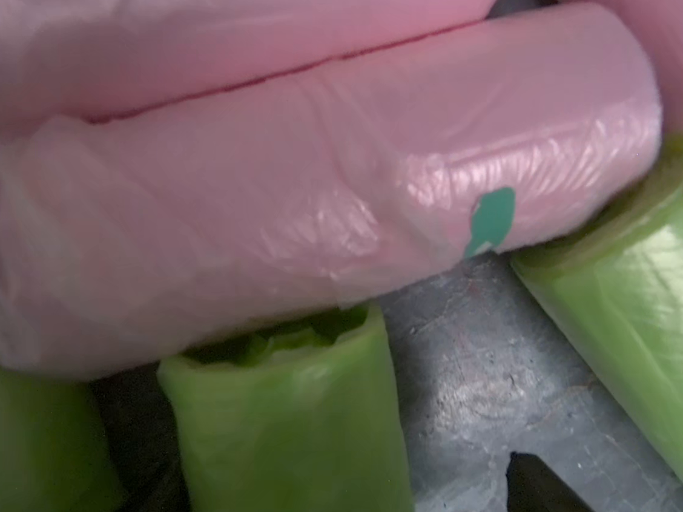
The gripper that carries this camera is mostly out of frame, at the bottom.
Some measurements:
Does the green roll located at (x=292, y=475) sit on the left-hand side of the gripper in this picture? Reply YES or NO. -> YES
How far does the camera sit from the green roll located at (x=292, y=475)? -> The depth is 7.5 cm.
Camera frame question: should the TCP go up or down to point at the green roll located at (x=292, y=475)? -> The answer is up.
